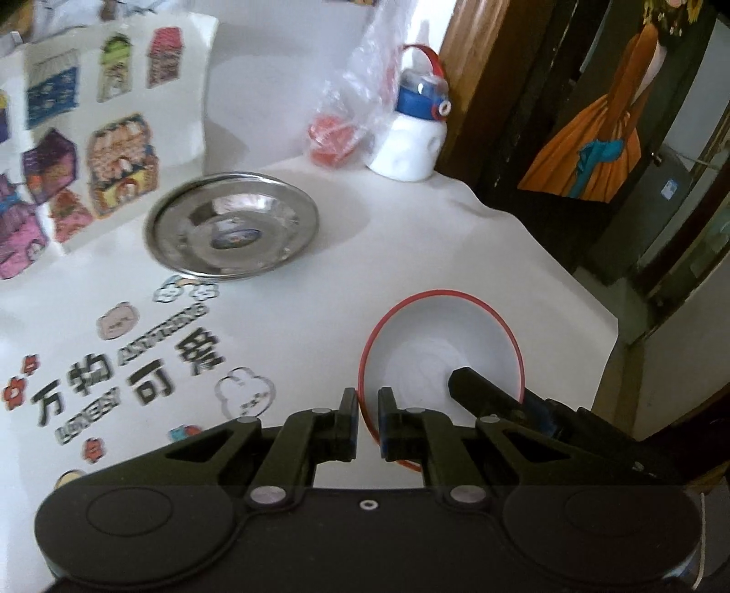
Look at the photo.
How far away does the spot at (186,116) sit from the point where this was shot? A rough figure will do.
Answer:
28 cm
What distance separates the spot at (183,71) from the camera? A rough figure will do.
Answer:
24 cm
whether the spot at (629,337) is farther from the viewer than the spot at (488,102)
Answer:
Yes
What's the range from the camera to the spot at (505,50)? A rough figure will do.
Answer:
38 cm
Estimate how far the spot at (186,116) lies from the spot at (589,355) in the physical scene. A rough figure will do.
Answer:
53 cm
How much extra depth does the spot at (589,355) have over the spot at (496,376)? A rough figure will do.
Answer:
17 cm
